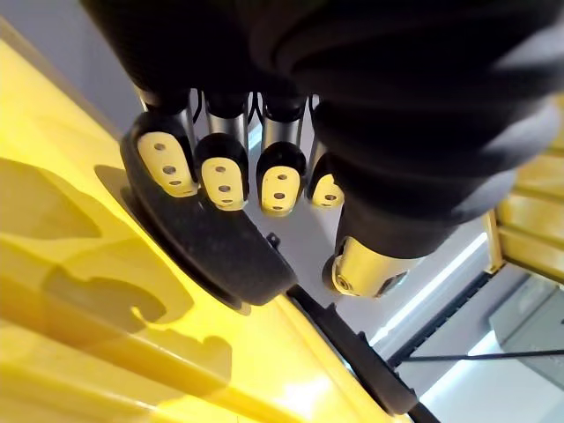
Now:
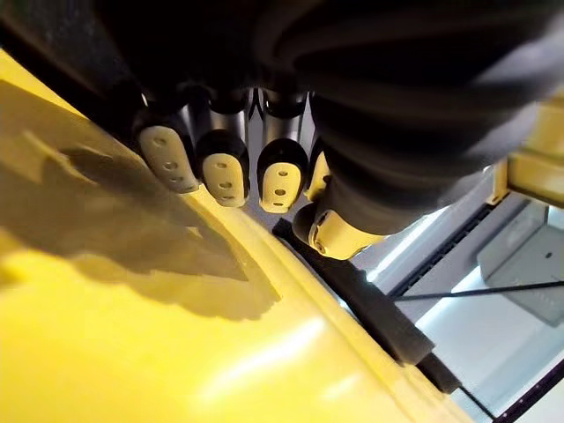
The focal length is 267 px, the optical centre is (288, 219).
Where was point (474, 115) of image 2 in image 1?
on the gripper
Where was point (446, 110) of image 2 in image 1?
on the gripper
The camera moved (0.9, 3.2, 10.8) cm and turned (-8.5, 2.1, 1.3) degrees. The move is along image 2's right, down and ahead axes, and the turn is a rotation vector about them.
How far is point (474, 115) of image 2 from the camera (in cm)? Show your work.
In image 1: it moves with the camera, so can't triangulate
Depth by eye ≈ 4.2 cm
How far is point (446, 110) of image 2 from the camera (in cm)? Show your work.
In image 1: it moves with the camera, so can't triangulate
Depth by eye ≈ 3.9 cm
